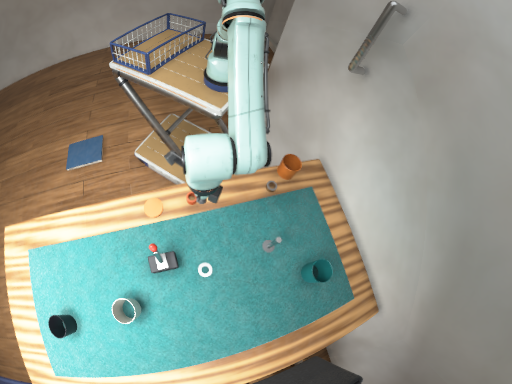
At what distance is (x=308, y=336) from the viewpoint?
718 millimetres

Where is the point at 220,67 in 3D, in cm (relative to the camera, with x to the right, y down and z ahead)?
(-13.7, -48.1, 74.1)

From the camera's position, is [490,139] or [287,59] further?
[287,59]

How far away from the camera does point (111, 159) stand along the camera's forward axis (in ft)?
5.160

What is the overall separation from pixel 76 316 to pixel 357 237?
4.113ft

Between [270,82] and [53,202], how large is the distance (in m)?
2.013

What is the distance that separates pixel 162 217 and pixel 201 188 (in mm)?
483

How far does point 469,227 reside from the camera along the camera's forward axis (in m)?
0.423

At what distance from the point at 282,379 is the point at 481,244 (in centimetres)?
96.7

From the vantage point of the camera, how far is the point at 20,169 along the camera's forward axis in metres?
1.254

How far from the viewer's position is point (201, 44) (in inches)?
37.63

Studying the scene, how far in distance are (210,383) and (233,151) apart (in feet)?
2.642

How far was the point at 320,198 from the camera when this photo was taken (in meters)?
0.989

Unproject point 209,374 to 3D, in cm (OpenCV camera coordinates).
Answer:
(-16.8, 66.1, 58.1)

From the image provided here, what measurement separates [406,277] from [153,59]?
1461 millimetres

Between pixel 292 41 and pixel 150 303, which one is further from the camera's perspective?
pixel 292 41

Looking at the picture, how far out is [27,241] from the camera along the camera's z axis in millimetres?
561

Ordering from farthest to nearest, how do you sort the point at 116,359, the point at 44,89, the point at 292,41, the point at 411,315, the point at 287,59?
the point at 44,89, the point at 287,59, the point at 292,41, the point at 411,315, the point at 116,359

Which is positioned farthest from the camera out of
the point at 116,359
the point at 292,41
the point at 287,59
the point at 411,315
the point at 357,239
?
the point at 287,59

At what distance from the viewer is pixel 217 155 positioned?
323mm

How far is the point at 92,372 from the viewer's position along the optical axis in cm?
44.6

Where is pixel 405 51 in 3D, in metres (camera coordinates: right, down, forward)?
(0.491, -0.462, 0.491)

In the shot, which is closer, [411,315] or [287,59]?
[411,315]
